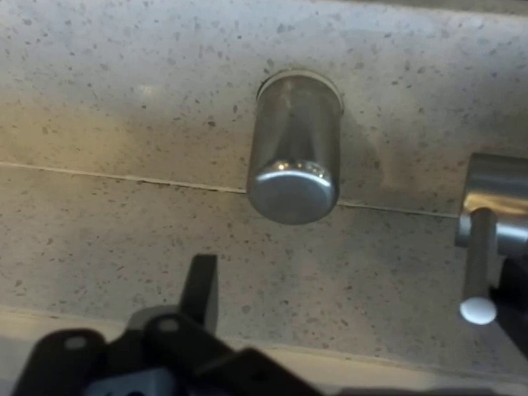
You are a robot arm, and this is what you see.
is the short metal cylinder at (x=295, y=154) thinner than 0.08 meters across
Return a boolean.
=> true
Please tell me the depth of the short metal cylinder at (x=295, y=154) as seen from the camera. Give it in m. Leave out the unit.
=> 0.223
The short metal cylinder at (x=295, y=154) length (m)? Leave out the unit.
=> 0.077
